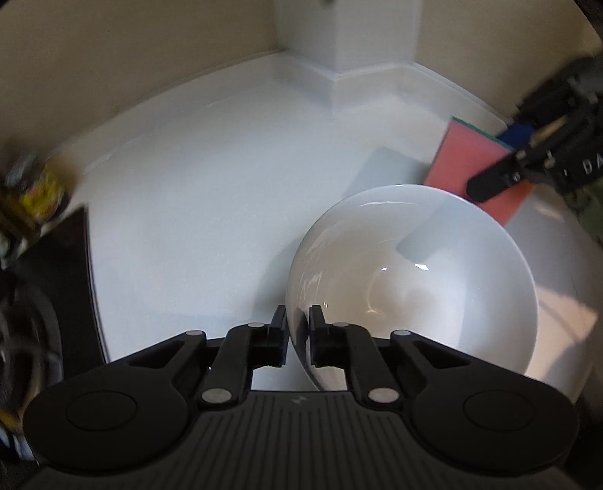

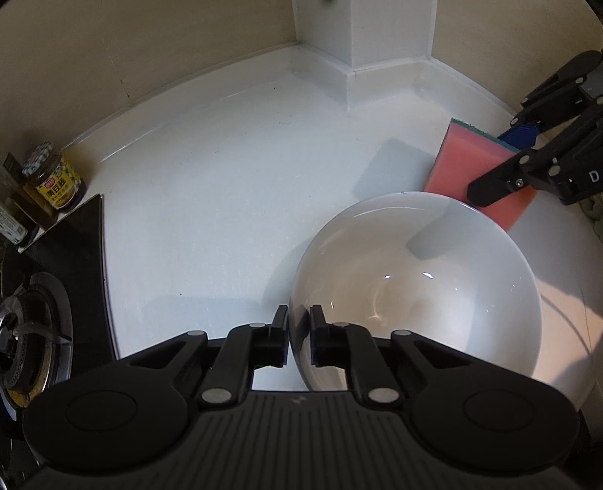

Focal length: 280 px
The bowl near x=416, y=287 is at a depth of 8 inches.
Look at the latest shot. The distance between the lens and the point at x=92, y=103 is 10 inches.
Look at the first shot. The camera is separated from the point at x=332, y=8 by 14 inches.
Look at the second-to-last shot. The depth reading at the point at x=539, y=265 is 11 inches.
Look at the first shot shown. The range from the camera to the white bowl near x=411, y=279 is 8 inches.
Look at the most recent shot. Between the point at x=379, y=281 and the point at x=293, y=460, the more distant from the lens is the point at x=379, y=281.
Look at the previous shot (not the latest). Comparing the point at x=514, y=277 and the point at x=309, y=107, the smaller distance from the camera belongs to the point at x=514, y=277.
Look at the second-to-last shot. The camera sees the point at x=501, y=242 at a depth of 7 inches.
